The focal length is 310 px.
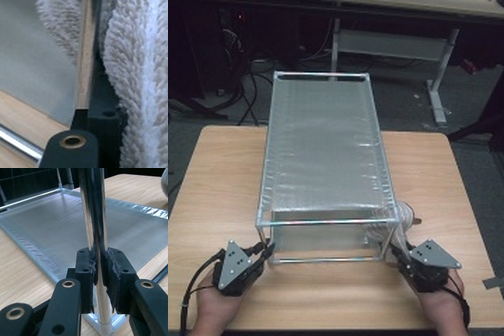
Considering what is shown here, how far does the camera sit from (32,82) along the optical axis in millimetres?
214

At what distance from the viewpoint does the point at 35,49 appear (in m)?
0.236

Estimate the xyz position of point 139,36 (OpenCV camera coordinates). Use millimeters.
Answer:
(17, -14, 92)

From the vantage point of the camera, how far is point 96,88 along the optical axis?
0.094 meters

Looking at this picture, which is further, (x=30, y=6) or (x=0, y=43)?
(x=30, y=6)

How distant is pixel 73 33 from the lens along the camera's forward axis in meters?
0.121

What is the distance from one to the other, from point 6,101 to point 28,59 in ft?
0.131

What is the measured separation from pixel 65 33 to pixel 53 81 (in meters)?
0.095

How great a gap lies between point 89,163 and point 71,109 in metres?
0.134

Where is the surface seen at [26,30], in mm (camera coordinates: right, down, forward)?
(-44, -42, 250)

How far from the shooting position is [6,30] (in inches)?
9.77

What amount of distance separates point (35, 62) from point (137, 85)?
0.148 m

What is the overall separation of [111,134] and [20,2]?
0.727ft

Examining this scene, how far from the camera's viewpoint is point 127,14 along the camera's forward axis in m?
0.095

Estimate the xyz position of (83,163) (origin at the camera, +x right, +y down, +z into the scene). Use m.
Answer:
(0.000, 0.017, 0.067)

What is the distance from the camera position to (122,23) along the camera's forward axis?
0.311 feet

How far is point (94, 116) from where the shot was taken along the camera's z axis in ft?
0.265

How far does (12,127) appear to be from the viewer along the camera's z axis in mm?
189
